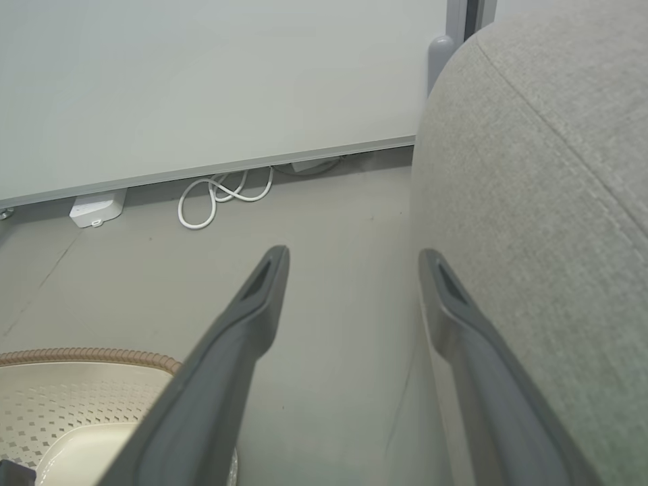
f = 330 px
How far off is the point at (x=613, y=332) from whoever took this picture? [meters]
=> 0.08 meters.
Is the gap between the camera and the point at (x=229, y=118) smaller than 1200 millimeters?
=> Yes.
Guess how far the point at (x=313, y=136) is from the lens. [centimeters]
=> 61 centimeters.
